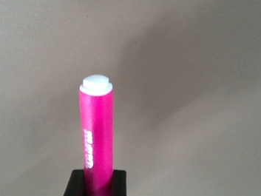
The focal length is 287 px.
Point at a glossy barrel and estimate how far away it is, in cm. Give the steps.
Location: (95, 141)
Opposite edges: (84, 167), (112, 167)
Span in pixels = 112 - 84 = 28 px
True span ≈ 1.4 cm
Depth = focal length × true span / span in pixels = 287 × 1.4 / 28 = 14.3 cm
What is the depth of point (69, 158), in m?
0.238
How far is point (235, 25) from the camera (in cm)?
21.5
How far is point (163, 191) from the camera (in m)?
0.260
